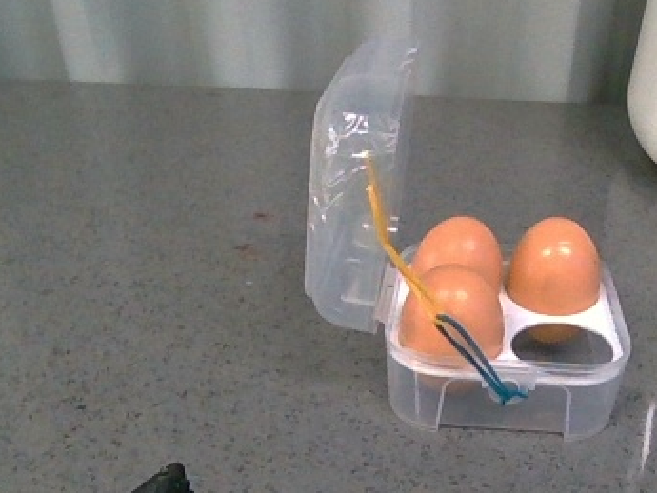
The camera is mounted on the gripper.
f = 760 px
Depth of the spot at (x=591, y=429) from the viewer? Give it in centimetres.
29.2 cm.

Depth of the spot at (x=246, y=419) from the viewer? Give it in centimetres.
31.3 cm.

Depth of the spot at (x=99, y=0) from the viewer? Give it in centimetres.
74.8 cm.

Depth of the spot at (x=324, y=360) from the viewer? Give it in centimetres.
34.8 cm.

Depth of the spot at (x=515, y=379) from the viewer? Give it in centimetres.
27.8 cm.

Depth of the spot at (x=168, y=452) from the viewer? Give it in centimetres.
29.7 cm.

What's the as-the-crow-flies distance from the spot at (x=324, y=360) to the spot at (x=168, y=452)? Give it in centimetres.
8.3 cm.

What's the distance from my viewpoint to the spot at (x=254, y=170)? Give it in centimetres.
56.9 cm.

